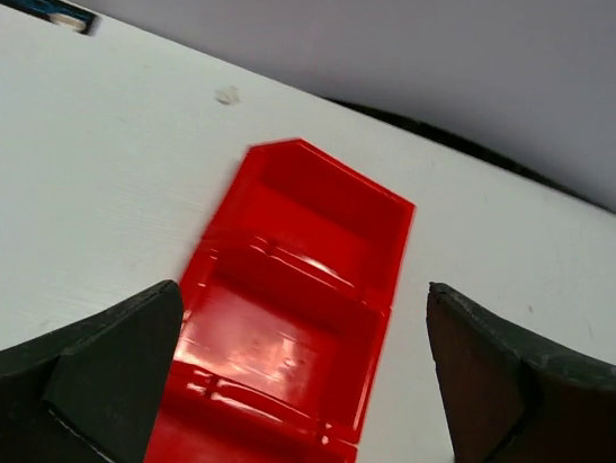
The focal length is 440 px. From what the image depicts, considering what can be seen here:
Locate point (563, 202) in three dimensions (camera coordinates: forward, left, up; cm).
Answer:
(69.6, -41.0, 4.7)

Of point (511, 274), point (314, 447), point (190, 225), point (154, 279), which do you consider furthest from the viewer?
point (511, 274)

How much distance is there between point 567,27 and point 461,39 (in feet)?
0.38

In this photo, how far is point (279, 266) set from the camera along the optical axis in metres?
0.39

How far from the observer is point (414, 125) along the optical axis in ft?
2.15

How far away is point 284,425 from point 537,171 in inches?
23.67

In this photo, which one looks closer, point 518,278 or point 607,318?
point 518,278

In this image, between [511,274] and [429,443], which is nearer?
[429,443]

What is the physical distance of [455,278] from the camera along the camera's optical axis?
0.54 m

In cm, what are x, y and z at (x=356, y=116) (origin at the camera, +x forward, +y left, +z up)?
(58.5, -6.4, 15.1)

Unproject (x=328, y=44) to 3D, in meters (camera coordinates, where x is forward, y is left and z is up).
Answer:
(0.536, -0.025, 0.225)

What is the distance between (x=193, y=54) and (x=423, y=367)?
1.441 ft

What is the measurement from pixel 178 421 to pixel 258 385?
0.07 metres

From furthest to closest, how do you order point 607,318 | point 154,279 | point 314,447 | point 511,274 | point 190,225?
point 607,318 → point 511,274 → point 190,225 → point 154,279 → point 314,447

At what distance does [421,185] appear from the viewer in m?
0.58

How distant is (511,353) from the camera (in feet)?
0.28

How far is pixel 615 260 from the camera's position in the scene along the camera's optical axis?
0.69 m

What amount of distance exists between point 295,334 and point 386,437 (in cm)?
13.6

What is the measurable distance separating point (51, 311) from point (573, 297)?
0.64 metres

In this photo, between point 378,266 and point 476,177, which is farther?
point 476,177

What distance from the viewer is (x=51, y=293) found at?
36.1 cm

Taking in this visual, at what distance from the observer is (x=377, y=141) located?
0.58m

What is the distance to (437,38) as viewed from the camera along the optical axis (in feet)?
1.72
